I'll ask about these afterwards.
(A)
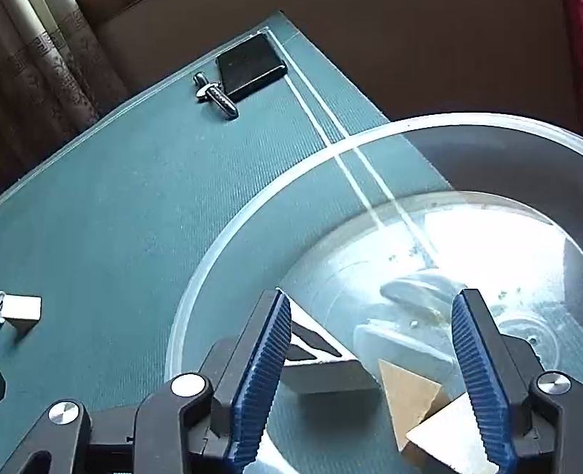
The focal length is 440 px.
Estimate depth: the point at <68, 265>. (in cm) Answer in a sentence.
It's about 39.4 cm away.
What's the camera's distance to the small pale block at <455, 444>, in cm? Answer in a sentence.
That's 11.8 cm.
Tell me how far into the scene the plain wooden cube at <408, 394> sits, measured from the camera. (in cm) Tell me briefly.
14.2 cm, roughly.
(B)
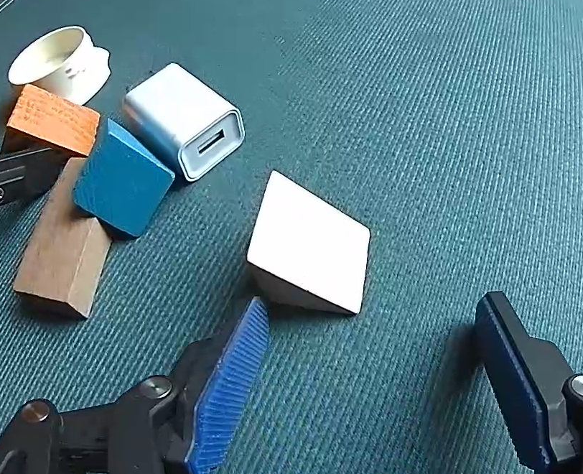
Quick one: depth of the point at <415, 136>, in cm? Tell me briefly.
Approximately 16.3 cm.
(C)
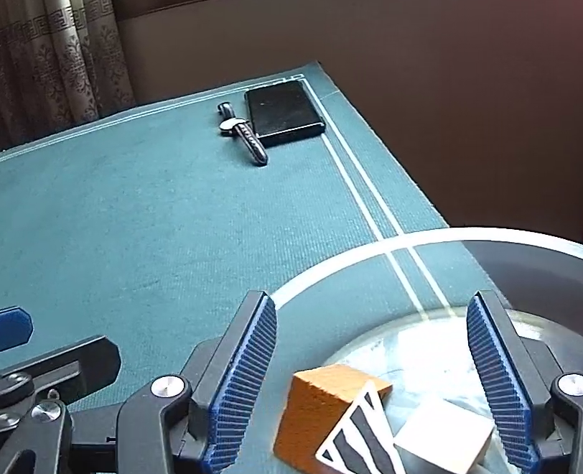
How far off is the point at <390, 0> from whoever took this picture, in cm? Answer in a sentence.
That's 62.7 cm.
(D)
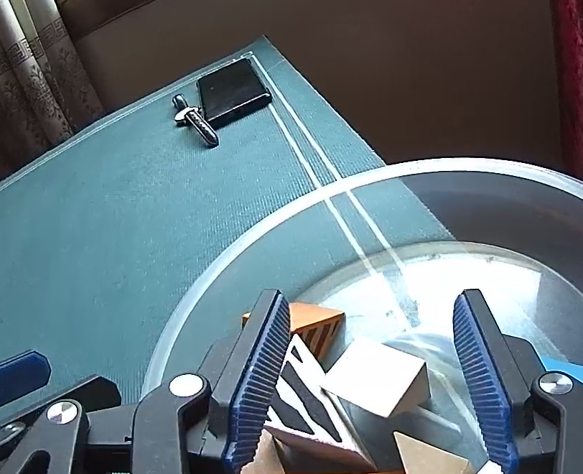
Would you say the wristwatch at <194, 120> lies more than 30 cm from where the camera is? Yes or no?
Yes
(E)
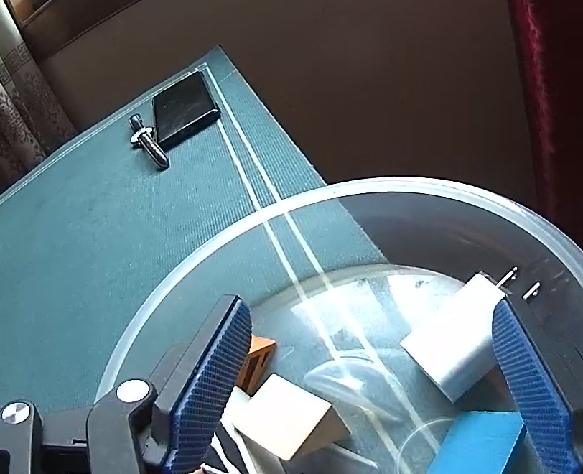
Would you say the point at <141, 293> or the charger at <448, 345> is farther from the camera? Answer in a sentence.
That would be the point at <141, 293>.
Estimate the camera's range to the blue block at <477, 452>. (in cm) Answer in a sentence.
I'd estimate 12.4 cm.
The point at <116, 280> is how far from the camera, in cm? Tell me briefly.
31.6 cm or so.
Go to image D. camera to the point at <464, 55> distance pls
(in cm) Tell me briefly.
Around 63.1 cm.
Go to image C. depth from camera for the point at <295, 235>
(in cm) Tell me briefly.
Approximately 31.3 cm.
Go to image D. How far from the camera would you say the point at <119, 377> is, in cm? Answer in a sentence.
The camera is 24.0 cm from the point at <119, 377>.
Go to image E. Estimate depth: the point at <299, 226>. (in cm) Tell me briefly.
Somewhere near 24.3 cm.
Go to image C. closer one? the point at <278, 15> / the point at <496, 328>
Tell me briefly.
The point at <496, 328>, by the look of it.
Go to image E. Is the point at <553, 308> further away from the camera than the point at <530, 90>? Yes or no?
No
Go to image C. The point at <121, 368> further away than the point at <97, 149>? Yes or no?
No
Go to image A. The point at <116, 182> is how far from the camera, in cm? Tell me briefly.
Roughly 46.2 cm from the viewpoint.
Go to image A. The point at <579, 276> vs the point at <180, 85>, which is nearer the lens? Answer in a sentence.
The point at <579, 276> is the nearer one.
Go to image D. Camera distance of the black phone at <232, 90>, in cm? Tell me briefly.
Roughly 47.8 cm.
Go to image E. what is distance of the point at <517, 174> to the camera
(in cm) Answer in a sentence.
That's 74.7 cm.
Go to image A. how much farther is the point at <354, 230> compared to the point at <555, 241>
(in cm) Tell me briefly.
Just about 7.1 cm.
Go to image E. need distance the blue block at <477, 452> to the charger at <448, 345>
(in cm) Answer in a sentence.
The distance is about 4.3 cm.
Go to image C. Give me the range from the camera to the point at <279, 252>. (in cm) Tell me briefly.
30.1 cm or so.
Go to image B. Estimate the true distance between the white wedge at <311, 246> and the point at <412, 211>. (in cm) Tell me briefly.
roughly 4.1 cm
